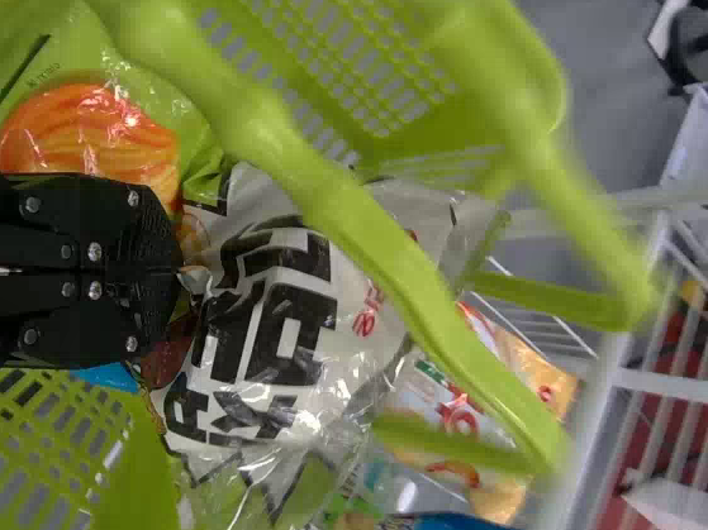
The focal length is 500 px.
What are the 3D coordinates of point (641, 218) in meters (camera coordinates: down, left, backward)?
(-0.026, -0.157, -0.273)

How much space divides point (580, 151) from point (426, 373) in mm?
1550

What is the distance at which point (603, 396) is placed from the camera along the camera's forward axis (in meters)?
0.232

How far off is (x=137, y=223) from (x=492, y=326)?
1.369ft

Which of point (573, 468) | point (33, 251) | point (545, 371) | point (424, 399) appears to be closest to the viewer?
point (33, 251)

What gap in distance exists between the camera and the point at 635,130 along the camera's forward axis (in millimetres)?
1890

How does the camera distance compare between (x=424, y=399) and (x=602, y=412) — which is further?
(x=424, y=399)

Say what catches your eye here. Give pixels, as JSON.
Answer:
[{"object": "orange-printed bag", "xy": [90, 130]}, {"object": "white bag", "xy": [256, 309]}]

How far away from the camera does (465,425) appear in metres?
0.463

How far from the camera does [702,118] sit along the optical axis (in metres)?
1.976

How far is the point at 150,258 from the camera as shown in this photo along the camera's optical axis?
15.4 cm

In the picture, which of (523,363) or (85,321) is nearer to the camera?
(85,321)

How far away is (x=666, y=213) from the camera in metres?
0.262

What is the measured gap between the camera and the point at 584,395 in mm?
235

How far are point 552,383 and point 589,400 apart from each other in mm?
325

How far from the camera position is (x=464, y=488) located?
461 millimetres

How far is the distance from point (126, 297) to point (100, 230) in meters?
0.022

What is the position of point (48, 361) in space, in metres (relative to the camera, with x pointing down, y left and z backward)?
(0.024, 0.075, -0.121)
